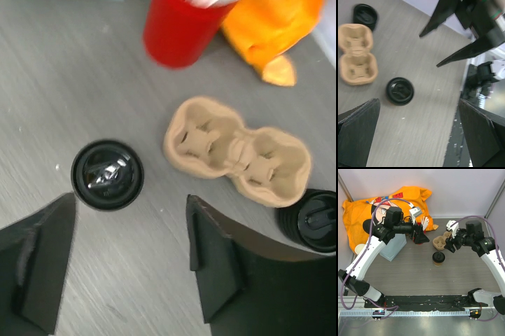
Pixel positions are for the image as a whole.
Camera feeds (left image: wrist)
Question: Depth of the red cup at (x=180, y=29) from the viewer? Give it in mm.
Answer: 354 mm, roughly.

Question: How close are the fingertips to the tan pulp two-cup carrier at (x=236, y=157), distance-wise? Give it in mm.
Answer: 274 mm.

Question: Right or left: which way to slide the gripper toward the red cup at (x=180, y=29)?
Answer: Right, no doubt.

